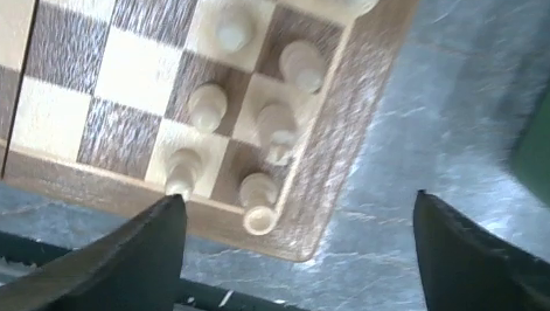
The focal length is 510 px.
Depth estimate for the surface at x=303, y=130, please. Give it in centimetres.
22.4 cm
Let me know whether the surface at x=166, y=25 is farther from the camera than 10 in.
No
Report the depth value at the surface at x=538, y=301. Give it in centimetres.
7.4 cm
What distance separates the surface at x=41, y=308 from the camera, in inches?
2.9 in
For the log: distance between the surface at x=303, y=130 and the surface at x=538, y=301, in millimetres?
157 mm
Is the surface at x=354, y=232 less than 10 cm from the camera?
No
